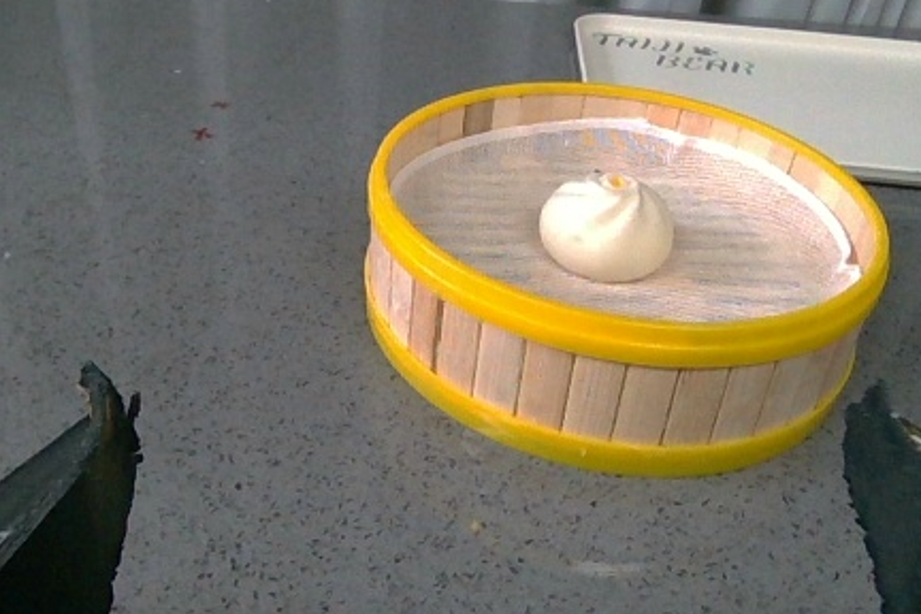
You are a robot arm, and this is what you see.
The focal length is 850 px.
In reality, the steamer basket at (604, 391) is 18.8 cm wide.
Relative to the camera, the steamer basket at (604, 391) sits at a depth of 29.2 cm.
